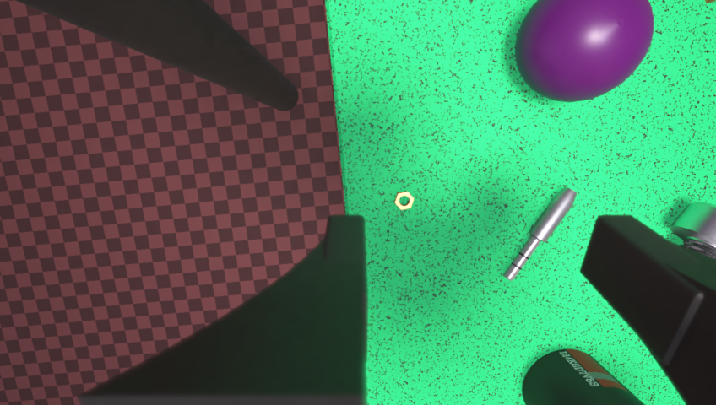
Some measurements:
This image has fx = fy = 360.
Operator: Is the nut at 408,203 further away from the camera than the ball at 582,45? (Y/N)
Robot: Y.
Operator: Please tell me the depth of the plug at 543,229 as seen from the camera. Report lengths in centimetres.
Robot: 21.0 centimetres.
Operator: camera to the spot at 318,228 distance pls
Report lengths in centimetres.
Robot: 114.1 centimetres.
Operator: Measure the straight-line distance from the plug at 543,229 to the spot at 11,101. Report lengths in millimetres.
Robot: 1457 millimetres.
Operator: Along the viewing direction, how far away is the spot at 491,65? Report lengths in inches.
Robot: 8.1 inches.
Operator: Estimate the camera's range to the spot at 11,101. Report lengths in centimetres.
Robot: 107.6 centimetres.
